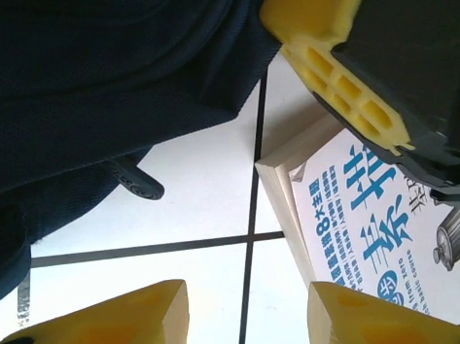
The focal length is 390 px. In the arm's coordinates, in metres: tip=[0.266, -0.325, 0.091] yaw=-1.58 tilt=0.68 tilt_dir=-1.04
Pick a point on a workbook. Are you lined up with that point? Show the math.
Workbook: pixel (371, 233)
Where the gripper would land, going straight down: (136, 219)
Offset right in the picture: about 0.132 m
Offset up in the picture: about -0.028 m
Picture right, in the arm's axes = (cos(yaw), sin(yaw)) = (cos(-1.58), sin(-1.58)) = (-0.009, -1.000)
Picture up, in the arm's axes = (-sin(yaw), cos(yaw)) = (1.000, -0.009)
Move = offset right * picture right + offset up * picture up = 0.132 * (-0.009, -1.000) + (-0.028) * (1.000, -0.009) = (-0.029, -0.132) m
Goal = tip + move = (0.266, -0.325) + (-0.029, -0.132) = (0.237, -0.457) m
Distance to move = sqrt((-0.029)^2 + (-0.132)^2) = 0.135 m
Lined up (within 0.02 m)? 0.135 >= 0.02, so no
